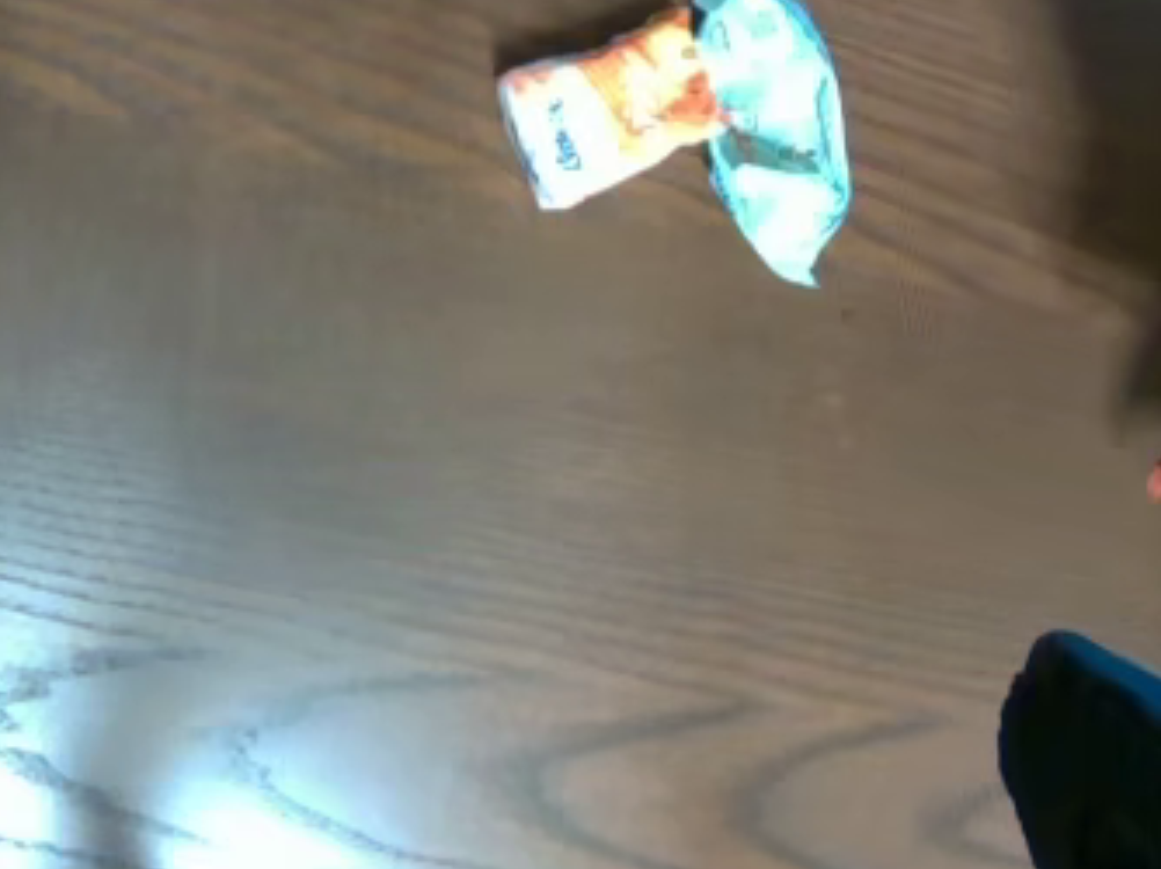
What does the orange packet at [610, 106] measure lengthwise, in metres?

Around 0.071 metres long.

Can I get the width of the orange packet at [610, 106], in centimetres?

Just about 4.4 centimetres.

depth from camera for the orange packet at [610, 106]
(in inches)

Roughly 15.7 inches from the viewpoint.

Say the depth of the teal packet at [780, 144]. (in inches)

About 16.2 inches from the camera.

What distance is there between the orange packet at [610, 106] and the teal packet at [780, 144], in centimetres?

My estimate is 6.6 centimetres.

